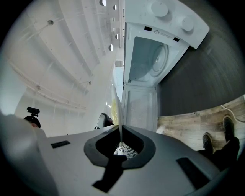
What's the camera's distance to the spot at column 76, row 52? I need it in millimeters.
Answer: 2418mm or so.
